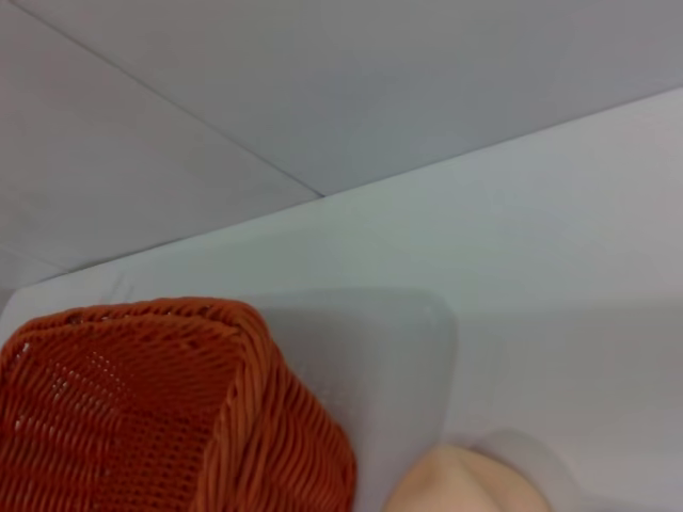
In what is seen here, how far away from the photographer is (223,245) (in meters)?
0.476

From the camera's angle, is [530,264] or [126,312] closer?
[530,264]

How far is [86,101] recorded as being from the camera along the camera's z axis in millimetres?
363

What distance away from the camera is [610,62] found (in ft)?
0.851

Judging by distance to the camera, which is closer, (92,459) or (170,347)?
(170,347)

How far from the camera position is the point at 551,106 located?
0.949 feet

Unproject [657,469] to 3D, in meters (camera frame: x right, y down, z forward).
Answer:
(0.099, 0.068, 0.209)

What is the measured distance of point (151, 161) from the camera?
0.414m

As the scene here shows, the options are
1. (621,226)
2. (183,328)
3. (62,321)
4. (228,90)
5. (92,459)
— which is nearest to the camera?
(621,226)

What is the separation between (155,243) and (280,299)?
0.198 meters

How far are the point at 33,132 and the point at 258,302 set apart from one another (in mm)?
176

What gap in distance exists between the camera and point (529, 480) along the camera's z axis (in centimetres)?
23.8

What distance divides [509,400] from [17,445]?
32.5cm

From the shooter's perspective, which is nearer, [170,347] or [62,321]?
[170,347]

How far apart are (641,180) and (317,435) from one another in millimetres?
164

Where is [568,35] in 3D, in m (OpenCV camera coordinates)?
(0.085, -0.086, 0.252)

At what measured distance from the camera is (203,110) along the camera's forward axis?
0.348 metres

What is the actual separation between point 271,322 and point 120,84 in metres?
0.158

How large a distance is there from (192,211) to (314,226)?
0.377 feet

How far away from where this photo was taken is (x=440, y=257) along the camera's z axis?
0.316 m

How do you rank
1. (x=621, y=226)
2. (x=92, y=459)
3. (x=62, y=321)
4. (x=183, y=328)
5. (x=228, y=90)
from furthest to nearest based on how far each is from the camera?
(x=92, y=459), (x=62, y=321), (x=228, y=90), (x=183, y=328), (x=621, y=226)

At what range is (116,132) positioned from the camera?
388mm

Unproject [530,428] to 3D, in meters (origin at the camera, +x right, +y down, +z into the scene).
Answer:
(0.069, 0.065, 0.246)
